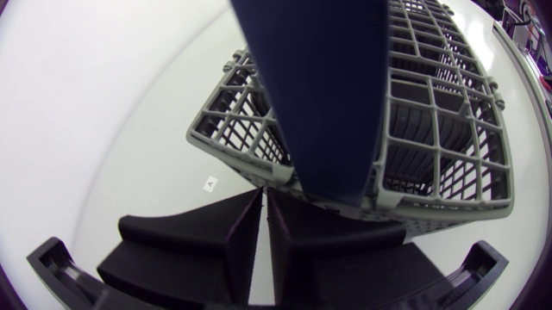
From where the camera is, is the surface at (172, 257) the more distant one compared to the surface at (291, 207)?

No.

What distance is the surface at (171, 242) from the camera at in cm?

About 3.7 cm.

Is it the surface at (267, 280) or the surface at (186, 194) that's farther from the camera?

The surface at (186, 194).

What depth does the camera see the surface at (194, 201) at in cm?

About 21.6 cm.

